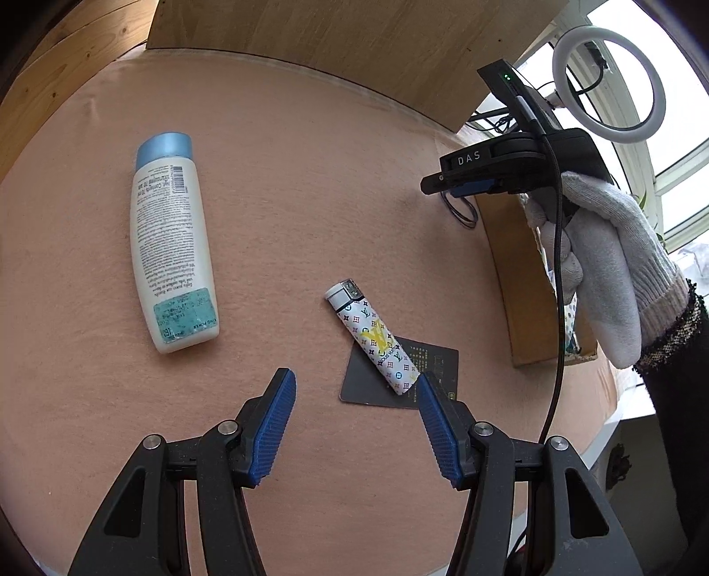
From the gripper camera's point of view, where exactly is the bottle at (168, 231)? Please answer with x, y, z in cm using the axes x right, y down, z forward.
(-9.7, -3.7, 11.4)
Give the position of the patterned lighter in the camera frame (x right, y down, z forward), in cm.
(0.0, 0.7, 16.8)
